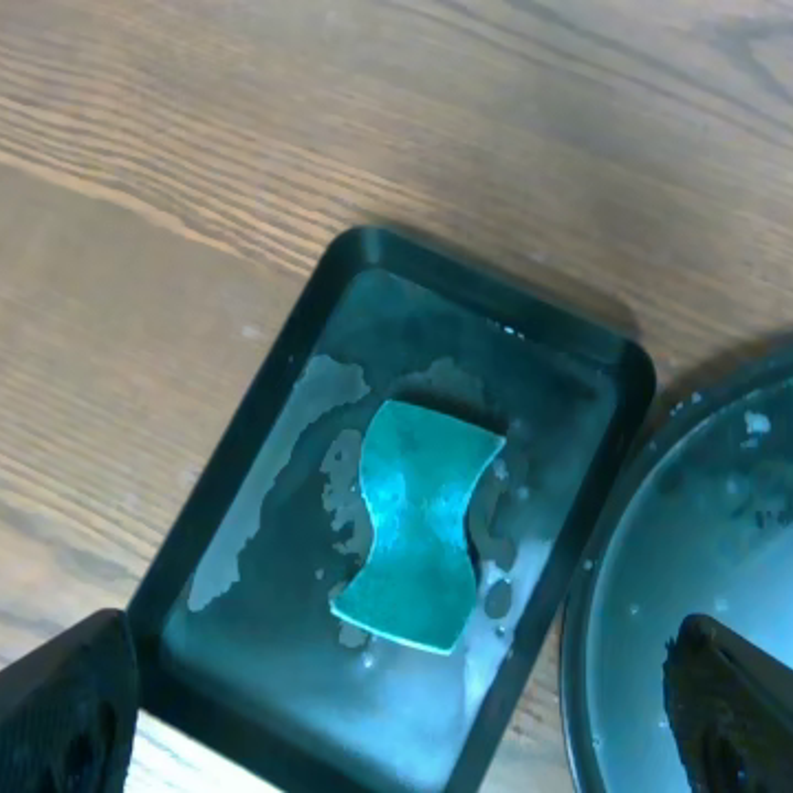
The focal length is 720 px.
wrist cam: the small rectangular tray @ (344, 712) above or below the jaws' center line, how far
23.6 centimeters down.
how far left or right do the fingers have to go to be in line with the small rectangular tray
2.9 centimeters to the left.
